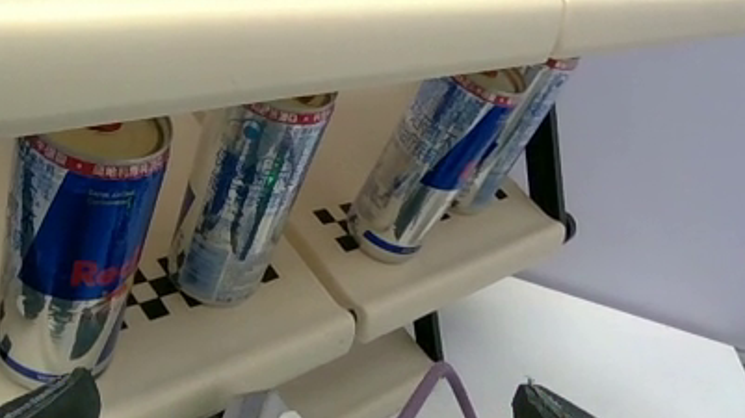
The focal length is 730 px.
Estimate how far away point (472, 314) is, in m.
0.823
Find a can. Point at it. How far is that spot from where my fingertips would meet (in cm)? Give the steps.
Where the fingertips would meet: pixel (302, 396), depth ≈ 14.9 cm
Can: pixel (84, 192), depth ≈ 24.4 cm
Forward = object depth − fingertip depth = 24.4 − 14.9 = 9.5 cm
Right of the fingertips ≈ -7.7 cm
Down from the fingertips ≈ -5.7 cm
Straight-line distance = √(forward² + right² + down²) = √(9.5² + (-7.7)² + (-5.7)²) = 13.5 cm
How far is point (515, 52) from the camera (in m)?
0.271
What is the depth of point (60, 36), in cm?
15.2
